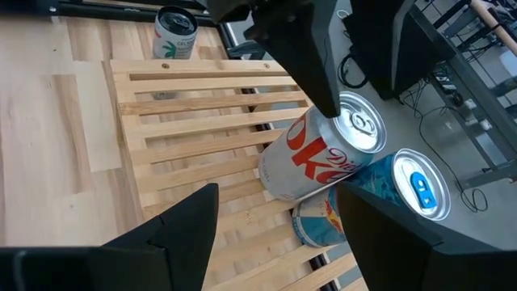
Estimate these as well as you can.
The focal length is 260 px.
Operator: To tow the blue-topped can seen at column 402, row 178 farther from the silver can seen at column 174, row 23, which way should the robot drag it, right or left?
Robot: right
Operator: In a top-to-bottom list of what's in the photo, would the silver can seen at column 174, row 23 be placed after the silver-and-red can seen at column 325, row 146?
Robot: no
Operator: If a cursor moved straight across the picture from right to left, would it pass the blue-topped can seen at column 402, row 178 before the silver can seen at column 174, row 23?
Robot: yes
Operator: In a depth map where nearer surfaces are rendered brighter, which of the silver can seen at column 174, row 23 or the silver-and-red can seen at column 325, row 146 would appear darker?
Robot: the silver can
